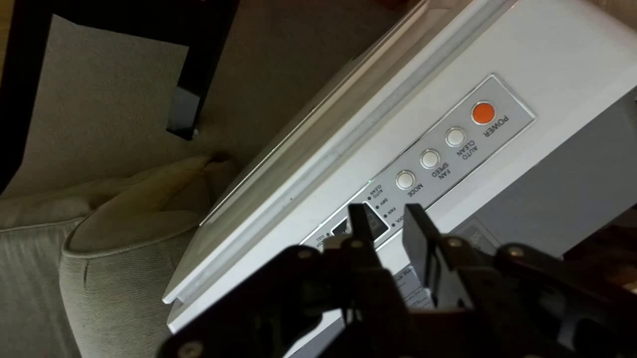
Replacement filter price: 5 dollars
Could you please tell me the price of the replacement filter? 5 dollars.
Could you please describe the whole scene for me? A white appliance with a grey control panel, a row of round buttons and a small display runs diagonally across the view. Dark gripper parts are in front of it at the bottom. Beige upholstered furniture is at the lower left, and a dark frame-like object is at the upper left.
Is it the case that the orange-red power button at column 482, row 114 is closer to the camera than the spot at column 15, row 189? True or false? true
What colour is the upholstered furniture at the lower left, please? Beige or greyish tan.
How far does the spot at column 102, row 270 sit from the orange-red power button at column 482, row 114 in centimetres? The segment joining the orange-red power button at column 482, row 114 and the spot at column 102, row 270 has a length of 51.8 cm.
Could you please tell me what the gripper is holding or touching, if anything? The gripper doesn't appear to be holding anything, though its dark fingers are in front of the white appliance, and I can't tell whether they are touching it.
